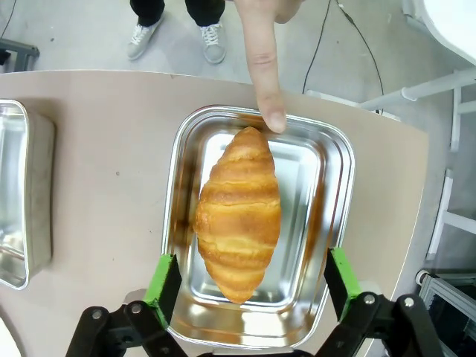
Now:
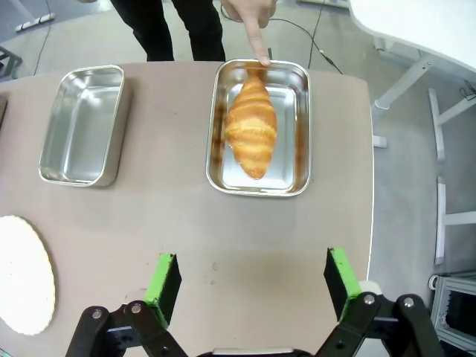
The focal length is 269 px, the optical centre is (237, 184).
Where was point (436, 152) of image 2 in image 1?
[450, 141]
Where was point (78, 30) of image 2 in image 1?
out of view
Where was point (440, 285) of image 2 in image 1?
[427, 284]
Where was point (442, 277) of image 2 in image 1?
[430, 276]
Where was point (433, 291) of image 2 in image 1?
[419, 286]
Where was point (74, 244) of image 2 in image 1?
[25, 315]
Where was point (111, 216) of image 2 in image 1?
[55, 299]
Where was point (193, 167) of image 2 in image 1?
[148, 263]
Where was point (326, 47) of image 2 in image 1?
[348, 2]
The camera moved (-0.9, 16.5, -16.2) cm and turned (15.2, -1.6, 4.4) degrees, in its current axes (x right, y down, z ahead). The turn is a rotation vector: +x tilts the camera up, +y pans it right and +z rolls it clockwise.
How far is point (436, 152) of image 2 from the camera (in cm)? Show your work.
In image 1: (450, 141)
Lens distortion: too large to triangulate
Depth by eye ~ 125.0 cm
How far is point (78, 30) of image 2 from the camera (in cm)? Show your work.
In image 1: out of view, so can't triangulate
Depth by eye ~ 150.3 cm
